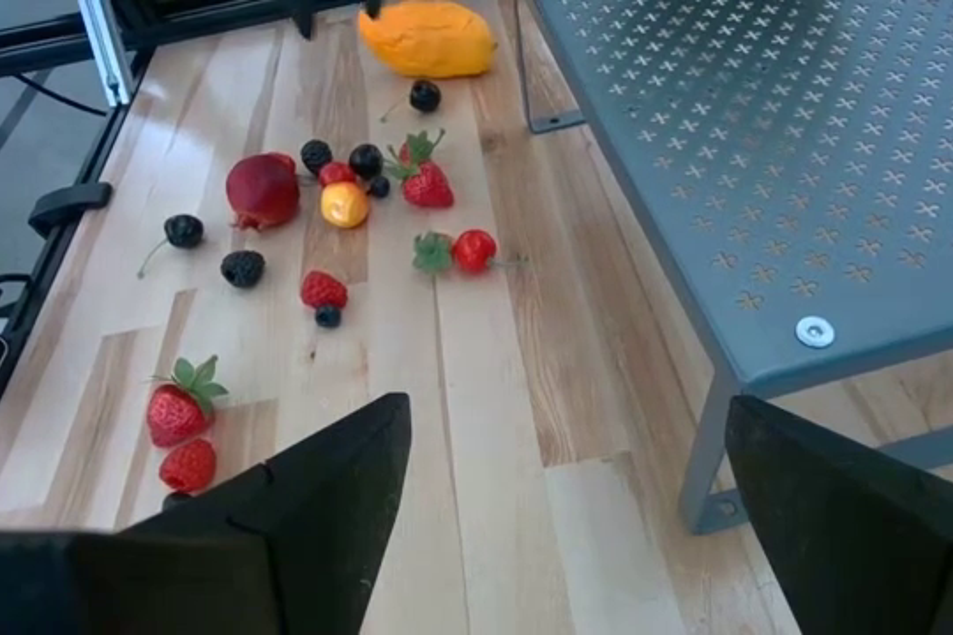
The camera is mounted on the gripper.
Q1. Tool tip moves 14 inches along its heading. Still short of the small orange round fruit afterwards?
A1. nope

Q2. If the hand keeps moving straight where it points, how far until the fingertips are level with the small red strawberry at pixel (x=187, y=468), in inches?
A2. roughly 5.7 inches

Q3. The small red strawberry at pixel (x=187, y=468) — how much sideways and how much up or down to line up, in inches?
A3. 6.9 inches left; 4.5 inches down

